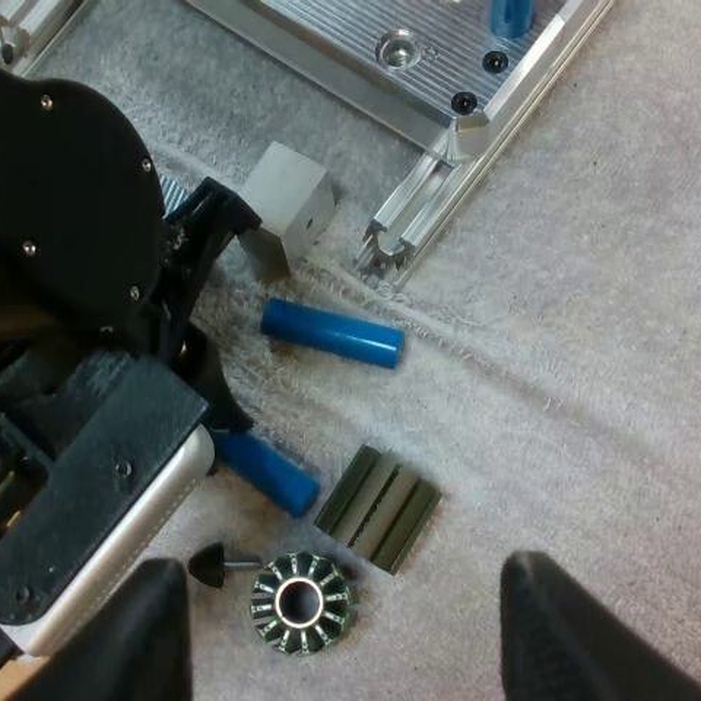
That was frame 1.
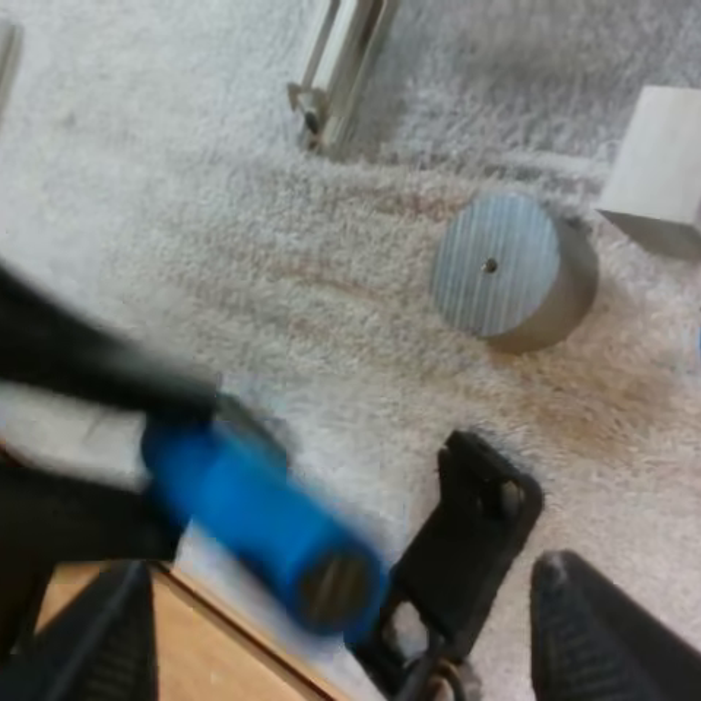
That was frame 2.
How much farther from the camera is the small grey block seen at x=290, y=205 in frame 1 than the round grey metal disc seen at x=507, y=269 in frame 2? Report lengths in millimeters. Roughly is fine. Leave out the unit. 91
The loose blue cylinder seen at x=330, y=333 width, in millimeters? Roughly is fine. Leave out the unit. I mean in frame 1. 19
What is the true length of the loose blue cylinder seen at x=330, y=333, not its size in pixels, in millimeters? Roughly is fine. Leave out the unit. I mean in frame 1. 66
